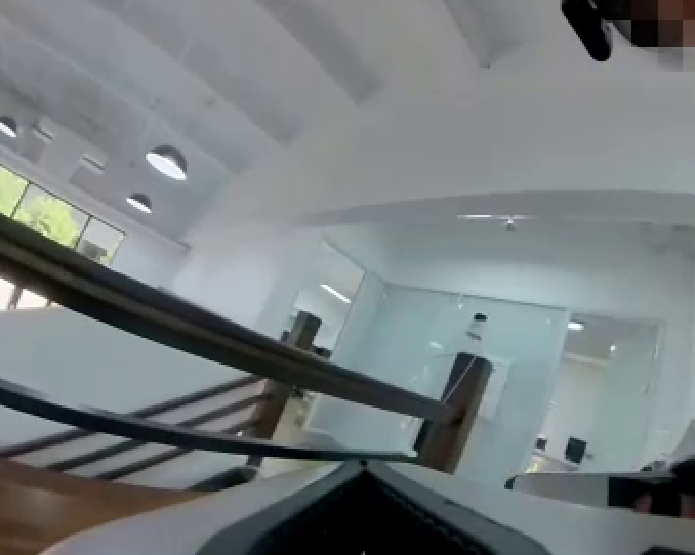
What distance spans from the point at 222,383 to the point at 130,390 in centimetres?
62.9

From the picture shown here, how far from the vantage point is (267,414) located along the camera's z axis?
7.205 ft

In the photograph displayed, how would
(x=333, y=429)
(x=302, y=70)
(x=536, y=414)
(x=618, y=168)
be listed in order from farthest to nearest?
(x=333, y=429) → (x=302, y=70) → (x=536, y=414) → (x=618, y=168)

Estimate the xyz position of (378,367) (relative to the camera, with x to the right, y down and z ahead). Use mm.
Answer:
(403, 1190, 3941)

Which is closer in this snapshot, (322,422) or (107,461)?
(107,461)

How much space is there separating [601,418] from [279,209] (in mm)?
4263

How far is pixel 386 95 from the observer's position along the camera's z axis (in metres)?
2.93

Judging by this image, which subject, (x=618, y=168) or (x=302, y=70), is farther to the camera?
(x=302, y=70)

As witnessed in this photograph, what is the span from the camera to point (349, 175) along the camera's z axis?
266.4 centimetres

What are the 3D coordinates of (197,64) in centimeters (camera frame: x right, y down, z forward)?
(-176.9, -255.3, 317.2)

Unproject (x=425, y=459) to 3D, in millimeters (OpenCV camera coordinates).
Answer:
(323, 760, 1134)

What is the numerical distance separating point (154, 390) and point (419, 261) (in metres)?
3.43

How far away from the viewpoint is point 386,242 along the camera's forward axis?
14.196 ft

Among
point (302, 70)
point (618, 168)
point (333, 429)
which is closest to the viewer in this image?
point (618, 168)

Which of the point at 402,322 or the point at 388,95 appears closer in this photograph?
the point at 388,95

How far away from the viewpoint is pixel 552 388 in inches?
99.84

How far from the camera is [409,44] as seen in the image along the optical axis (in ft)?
7.89

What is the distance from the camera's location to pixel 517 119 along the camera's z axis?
5.587ft

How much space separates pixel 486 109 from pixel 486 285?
2.06 m

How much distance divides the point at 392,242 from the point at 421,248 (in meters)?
0.42

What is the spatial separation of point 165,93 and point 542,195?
4577mm

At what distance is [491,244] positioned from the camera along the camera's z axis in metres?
3.54

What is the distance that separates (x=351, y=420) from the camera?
3.56m
